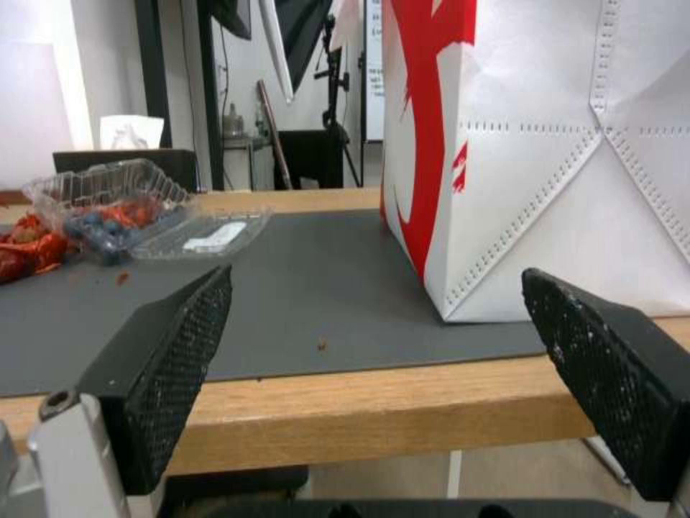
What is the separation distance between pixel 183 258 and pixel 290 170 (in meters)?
2.362

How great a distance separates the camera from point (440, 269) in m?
0.228

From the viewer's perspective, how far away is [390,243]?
40.4cm

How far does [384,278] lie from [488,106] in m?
0.142

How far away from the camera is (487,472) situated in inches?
47.47

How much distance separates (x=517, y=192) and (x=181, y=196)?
1.606 ft

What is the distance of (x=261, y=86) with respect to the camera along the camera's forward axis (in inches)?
98.15

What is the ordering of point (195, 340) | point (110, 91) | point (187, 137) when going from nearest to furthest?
1. point (195, 340)
2. point (110, 91)
3. point (187, 137)

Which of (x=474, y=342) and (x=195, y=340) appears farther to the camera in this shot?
(x=474, y=342)

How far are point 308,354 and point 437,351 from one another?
0.246 feet

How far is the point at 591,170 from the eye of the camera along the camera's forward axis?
0.685 ft

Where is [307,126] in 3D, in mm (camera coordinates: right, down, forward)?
(-285, -763, 2650)

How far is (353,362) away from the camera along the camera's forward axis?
0.197 metres

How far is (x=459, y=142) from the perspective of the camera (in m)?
0.204

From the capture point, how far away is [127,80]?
88.4 cm

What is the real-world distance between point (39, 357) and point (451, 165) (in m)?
0.270

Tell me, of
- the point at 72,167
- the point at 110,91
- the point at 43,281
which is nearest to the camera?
the point at 43,281

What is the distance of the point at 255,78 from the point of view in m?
2.515

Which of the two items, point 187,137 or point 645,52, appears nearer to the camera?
point 645,52

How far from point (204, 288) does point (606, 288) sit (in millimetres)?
242

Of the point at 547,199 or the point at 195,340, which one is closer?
the point at 195,340

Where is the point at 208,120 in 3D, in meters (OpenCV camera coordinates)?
(-0.534, -0.408, 1.348)

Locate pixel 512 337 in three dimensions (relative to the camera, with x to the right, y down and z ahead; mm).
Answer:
(102, 35, 210)
